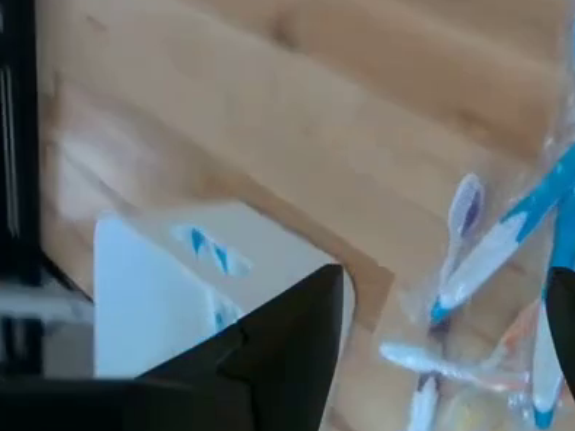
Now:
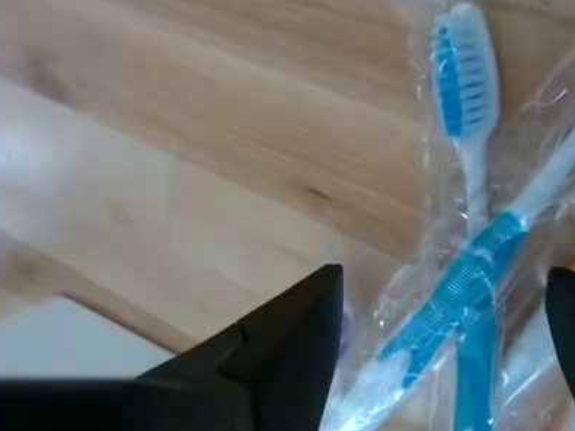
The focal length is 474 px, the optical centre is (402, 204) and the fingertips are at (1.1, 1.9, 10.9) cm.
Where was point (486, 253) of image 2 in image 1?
out of view
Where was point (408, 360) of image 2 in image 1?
[523, 222]
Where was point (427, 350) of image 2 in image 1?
[537, 214]
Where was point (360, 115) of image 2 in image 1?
[515, 58]
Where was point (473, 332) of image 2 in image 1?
[573, 202]
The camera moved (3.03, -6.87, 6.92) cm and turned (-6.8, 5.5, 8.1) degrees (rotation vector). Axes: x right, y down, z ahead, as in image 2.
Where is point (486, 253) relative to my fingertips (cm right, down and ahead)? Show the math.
Same point in image 1: out of view, so can't triangulate
Depth ≈ 12.1 cm
Right of the camera = (x - centre x) × depth / focal length = (486 - 402) × 12.1 / 474 = 2.1 cm
Down from the camera = (y - centre y) × depth / focal length = (253 - 204) × 12.1 / 474 = 1.3 cm
From the fingertips = (right, down, depth) - fingertips = (2.1, 1.3, 12.1) - (1.1, 1.9, 10.9) = (1.0, -0.6, 1.2) cm
Between the fingers? maybe
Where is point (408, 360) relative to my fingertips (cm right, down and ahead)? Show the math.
Same point in image 1: (523, 222)
Lens distortion: small
With the camera's turn undone = (523, 222) rotated by (6.8, -5.5, -8.1) degrees = (473, 152)
Parallax in y = 152 - 360 = -208 px
Pixels from centre = 152 - 204 = -52 px
Depth = (focal length × move down - pixels from centre × move ahead) / parallax = (474 × (-6.87) - (-52) × 6.92) / (-208) = (-3256.38 - (-359.84)) / (-208) = -2896.54 / (-208) = 13.9 cm
Right of the camera = (x - centre x) × depth / focal length = (408 - 402) × 13.9 / 474 = 0.2 cm
Down from the camera = (y - centre y) × depth / focal length = (360 - 204) × 13.9 / 474 = 4.6 cm
From the fingertips = (right, down, depth) - fingertips = (0.2, 4.6, 13.9) - (1.1, 1.9, 10.9) = (-0.9, 2.7, 3.0) cm
Between the fingers? no
